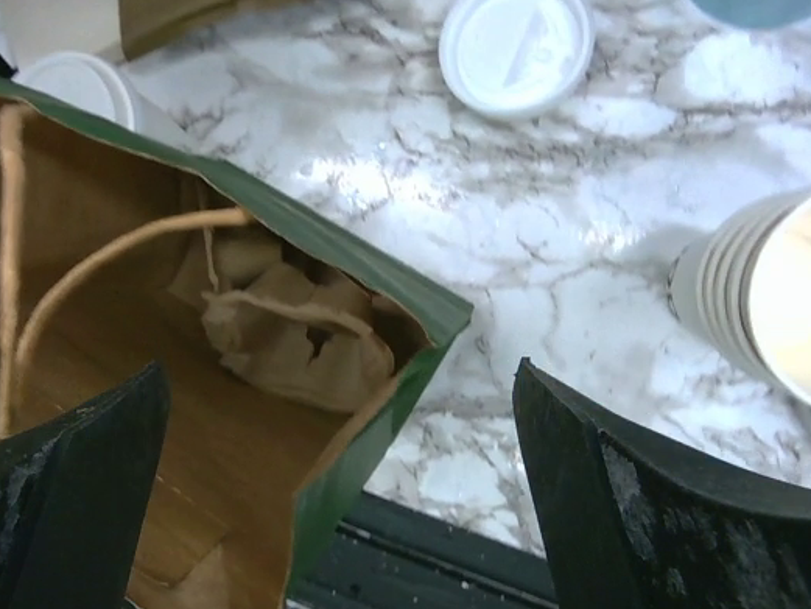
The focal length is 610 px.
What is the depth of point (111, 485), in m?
0.117
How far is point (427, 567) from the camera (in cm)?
42.6
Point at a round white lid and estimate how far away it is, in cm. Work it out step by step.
Position in the image: (517, 41)
Opposite edges: (441, 41), (593, 41)
Size in pixels = 593 − 441 = 152 px
Actual size ≈ 9.2 cm
Distance from the camera = focal length × actual size / size in pixels = 610 × 9.2 / 152 = 36.9 cm
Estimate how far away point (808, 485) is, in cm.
37.1
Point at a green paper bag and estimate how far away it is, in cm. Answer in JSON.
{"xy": [263, 464], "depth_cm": 28.4}
